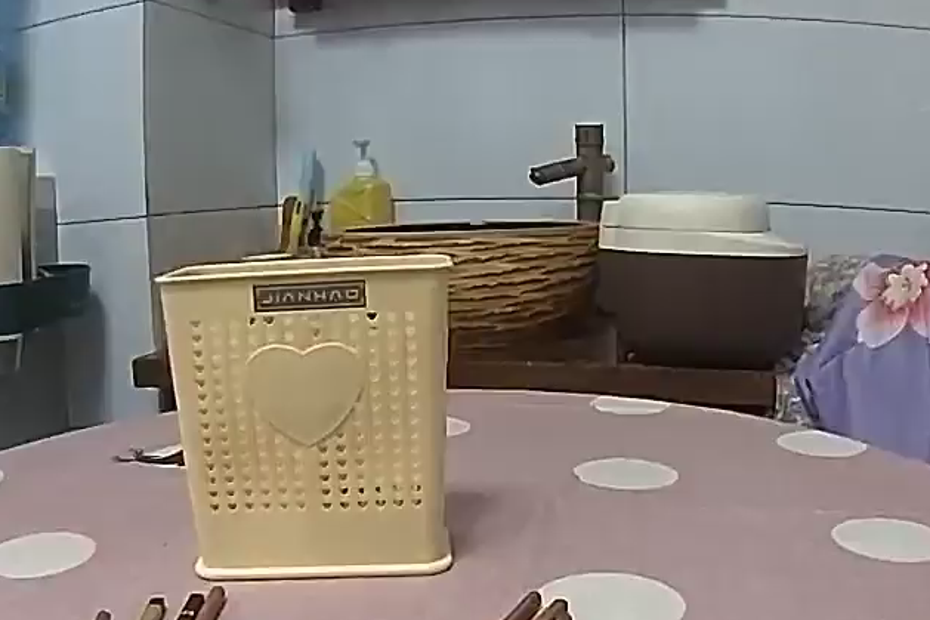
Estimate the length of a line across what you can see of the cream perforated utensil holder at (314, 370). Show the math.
Physical span ≈ 12.9 cm
Edges: (180, 420), (443, 412)
Span in the image = √((443 − 180)² + (420 − 412)²) = 263 px
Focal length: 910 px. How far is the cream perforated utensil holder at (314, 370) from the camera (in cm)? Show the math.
Distance = focal length × physical span ÷ span in the image = 910 × 12.9 ÷ 263 = 44.6 cm
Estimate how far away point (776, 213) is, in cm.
133.3
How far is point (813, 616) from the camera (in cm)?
39.4
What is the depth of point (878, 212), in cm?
129.7
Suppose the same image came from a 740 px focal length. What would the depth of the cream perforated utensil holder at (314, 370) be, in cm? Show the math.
Distance = focal length × physical span ÷ span in the image = 740 × 12.9 ÷ 263 = 36.3 cm
